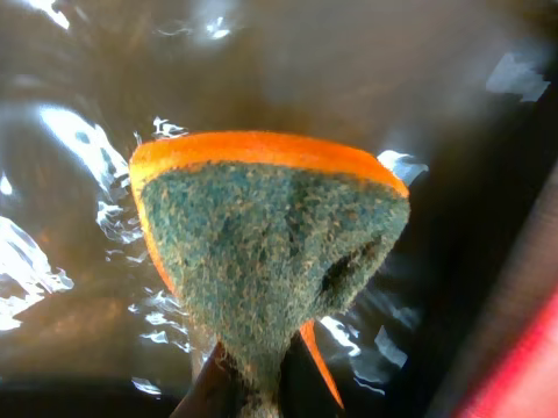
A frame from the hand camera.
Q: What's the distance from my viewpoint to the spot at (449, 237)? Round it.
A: Looks like 15 cm.
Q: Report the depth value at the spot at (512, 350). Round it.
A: It's 18 cm away.
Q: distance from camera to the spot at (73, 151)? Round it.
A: Around 11 cm.
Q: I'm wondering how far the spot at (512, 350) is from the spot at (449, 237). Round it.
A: Just about 8 cm.
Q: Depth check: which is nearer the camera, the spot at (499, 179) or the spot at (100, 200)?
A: the spot at (100, 200)
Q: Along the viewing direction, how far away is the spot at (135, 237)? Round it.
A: Roughly 12 cm from the viewpoint.
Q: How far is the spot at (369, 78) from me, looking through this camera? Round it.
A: I'd estimate 12 cm.
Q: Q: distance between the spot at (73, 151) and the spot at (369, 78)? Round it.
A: Roughly 9 cm.
